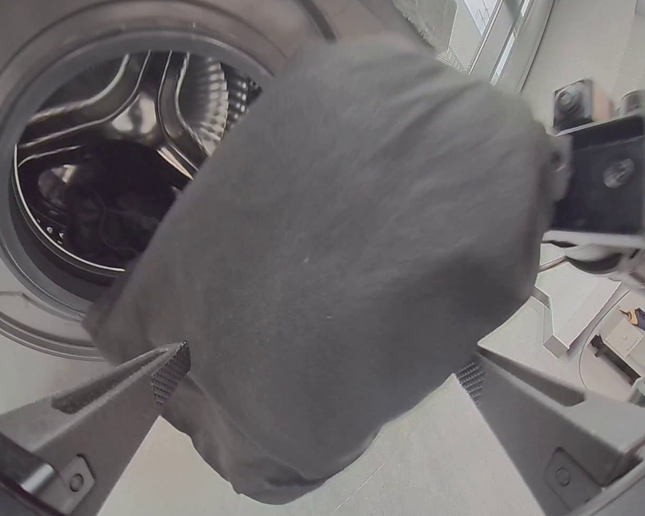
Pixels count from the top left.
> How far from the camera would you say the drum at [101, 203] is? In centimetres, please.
33.1 cm
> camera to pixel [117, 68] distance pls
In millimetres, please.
287 mm
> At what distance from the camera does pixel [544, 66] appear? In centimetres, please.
144.4 cm
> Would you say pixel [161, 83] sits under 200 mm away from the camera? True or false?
false
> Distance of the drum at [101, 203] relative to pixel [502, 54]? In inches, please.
97.2 in
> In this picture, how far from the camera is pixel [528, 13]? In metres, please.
1.246 m
